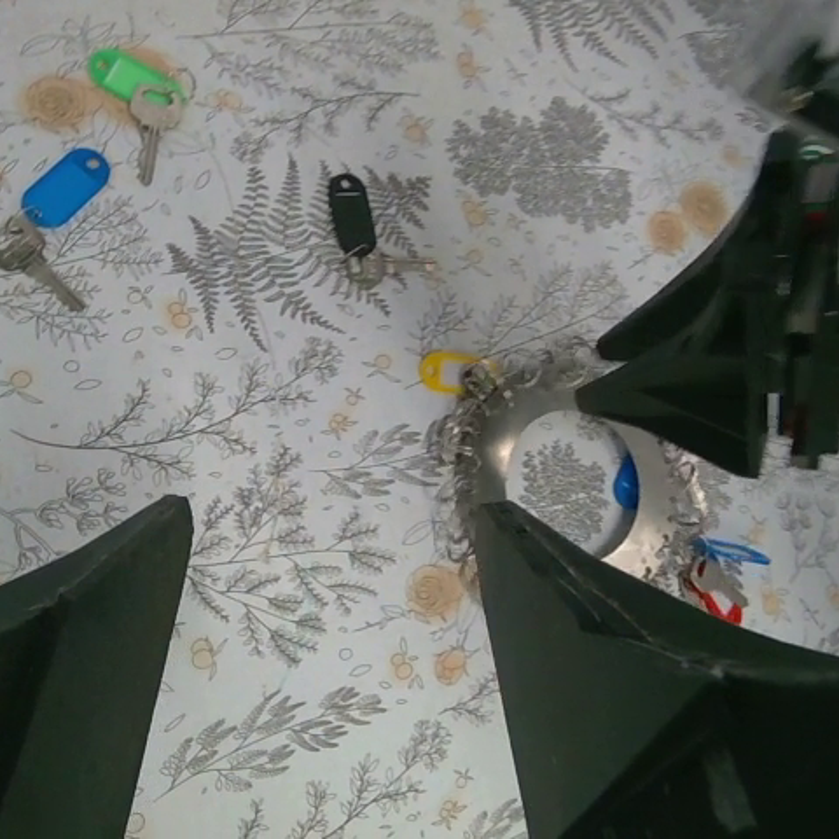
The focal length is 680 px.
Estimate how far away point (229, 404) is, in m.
0.334
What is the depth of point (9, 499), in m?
0.297
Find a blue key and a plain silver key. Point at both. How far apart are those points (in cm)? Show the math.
Blue key: at (76, 179), depth: about 32.4 cm
Plain silver key: at (14, 245), depth: about 31.2 cm
Difference across the image: about 4.2 cm
Depth difference = 32.4 - 31.2 = 1.2 cm
Distance = sqrt(difference across the image^2 + depth difference^2) = sqrt(4.2^2 + 1.2^2) = 4.4 cm
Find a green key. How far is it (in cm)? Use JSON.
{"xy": [119, 74], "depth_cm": 34.0}
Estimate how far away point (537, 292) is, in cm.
40.1
